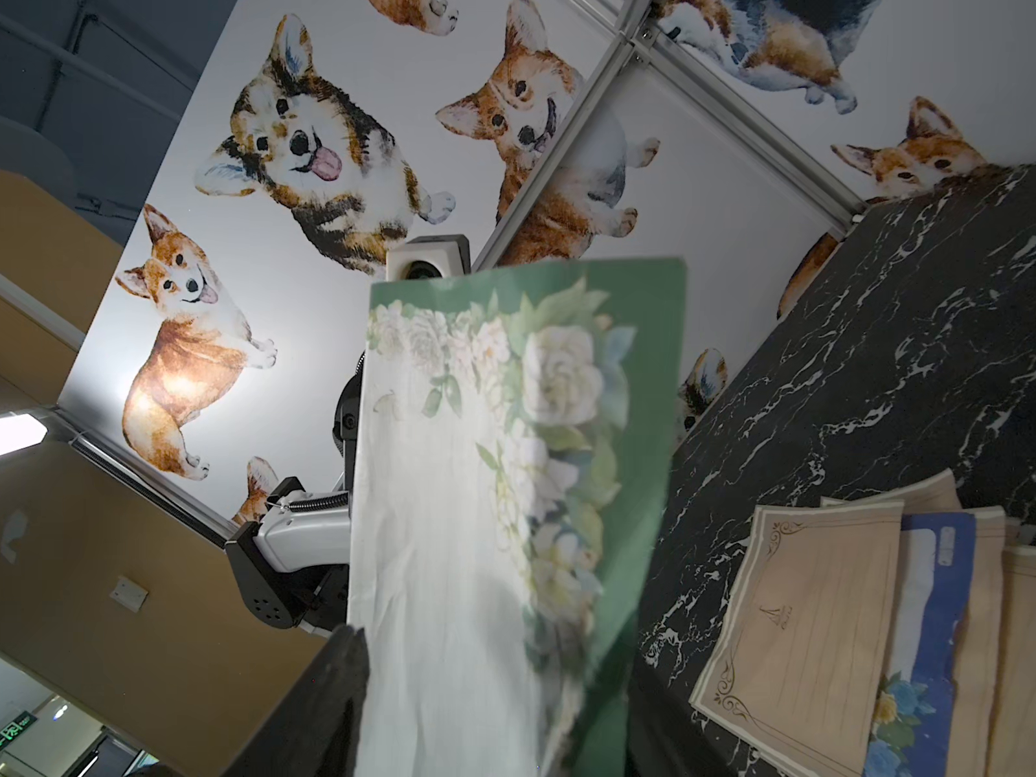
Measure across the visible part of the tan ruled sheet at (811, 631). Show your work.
Actual size ≈ 12.8 cm
Opposite edges: (725, 615), (885, 645)
Apparent size = √((885 − 725)² + (645 − 615)²) = 163 px
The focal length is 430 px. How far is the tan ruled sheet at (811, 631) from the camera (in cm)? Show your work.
Depth = focal length × actual size ÷ apparent size = 430 × 12.8 ÷ 163 = 33.8 cm
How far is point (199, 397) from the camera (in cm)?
79.6
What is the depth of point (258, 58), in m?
0.67
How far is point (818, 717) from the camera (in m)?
0.30
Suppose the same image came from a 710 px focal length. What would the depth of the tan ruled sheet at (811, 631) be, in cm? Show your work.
Depth = focal length × actual size ÷ apparent size = 710 × 12.8 ÷ 163 = 55.8 cm
